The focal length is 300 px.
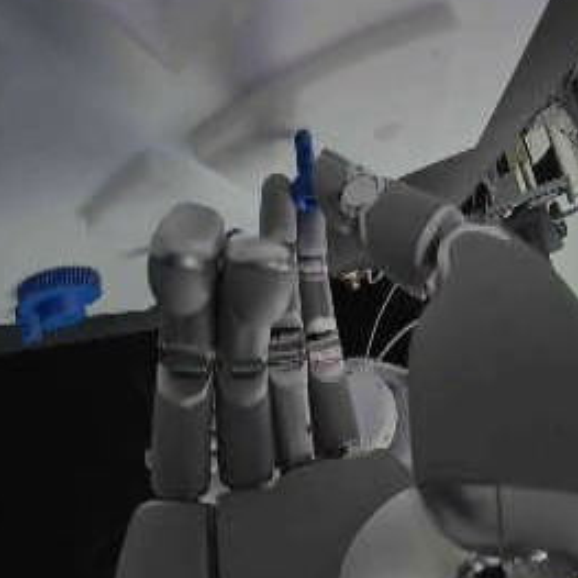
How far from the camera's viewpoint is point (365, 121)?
0.426 ft

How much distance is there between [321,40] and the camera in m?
0.082

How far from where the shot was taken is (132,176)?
11.8 cm

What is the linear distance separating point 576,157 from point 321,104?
2879 millimetres

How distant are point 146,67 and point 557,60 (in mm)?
200

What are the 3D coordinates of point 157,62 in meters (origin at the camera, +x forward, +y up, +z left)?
(0.074, 0.051, 0.041)

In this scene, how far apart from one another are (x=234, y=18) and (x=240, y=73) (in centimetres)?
2.0

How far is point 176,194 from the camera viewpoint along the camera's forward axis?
0.144m

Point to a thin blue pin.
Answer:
(304, 170)

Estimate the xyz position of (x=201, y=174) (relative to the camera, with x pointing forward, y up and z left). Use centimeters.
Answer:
(13.6, 4.3, 4.3)

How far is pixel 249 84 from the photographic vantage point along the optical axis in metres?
0.094

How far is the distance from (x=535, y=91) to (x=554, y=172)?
1.417m

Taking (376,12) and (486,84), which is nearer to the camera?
(376,12)

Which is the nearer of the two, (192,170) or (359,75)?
(359,75)

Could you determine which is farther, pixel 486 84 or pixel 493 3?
pixel 486 84

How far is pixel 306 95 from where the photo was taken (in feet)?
0.333

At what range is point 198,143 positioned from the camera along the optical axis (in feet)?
0.372

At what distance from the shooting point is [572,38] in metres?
0.082
